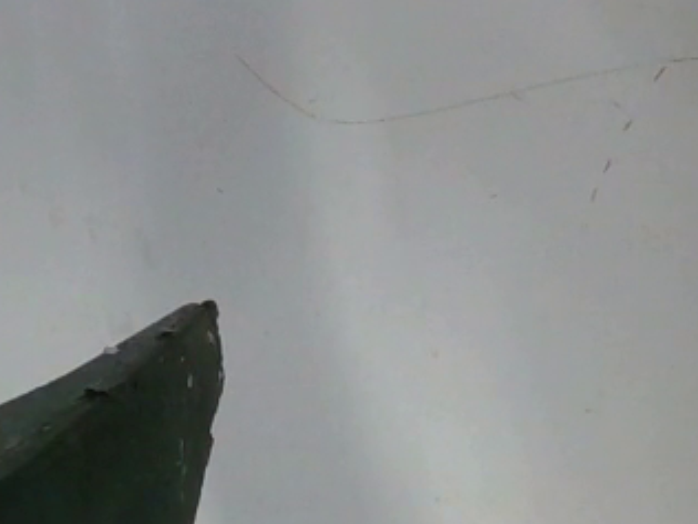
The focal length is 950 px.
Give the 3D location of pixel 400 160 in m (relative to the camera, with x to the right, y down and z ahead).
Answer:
(0.018, -0.035, 0.323)

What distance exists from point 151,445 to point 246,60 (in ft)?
0.71

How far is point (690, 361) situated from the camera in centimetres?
32.7

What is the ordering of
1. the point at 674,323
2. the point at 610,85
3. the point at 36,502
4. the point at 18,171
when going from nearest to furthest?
the point at 36,502 → the point at 610,85 → the point at 674,323 → the point at 18,171

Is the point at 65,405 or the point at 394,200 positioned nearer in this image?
the point at 65,405

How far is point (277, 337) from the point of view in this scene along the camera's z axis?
0.35 m

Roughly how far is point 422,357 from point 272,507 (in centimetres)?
8.4

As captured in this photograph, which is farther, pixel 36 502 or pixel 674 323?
pixel 674 323

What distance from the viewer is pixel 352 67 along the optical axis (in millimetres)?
317

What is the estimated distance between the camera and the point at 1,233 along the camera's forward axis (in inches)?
13.96

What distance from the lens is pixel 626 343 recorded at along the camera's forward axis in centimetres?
32.9

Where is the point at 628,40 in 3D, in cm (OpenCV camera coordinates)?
(9.1, -7.2, 29.9)

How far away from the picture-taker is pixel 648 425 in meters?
0.34

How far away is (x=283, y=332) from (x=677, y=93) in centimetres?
16.1

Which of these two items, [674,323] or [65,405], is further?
[674,323]

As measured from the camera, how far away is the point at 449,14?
1.004ft

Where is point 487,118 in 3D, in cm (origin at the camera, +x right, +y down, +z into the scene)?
(4.7, -4.8, 31.4)

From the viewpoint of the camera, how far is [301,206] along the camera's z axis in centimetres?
33.4

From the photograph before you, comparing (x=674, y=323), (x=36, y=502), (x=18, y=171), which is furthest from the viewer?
(x=18, y=171)

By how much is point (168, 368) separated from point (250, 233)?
0.690 feet

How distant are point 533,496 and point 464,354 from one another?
0.06 metres

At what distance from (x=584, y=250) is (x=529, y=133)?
45 mm

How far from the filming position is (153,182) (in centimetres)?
34.0
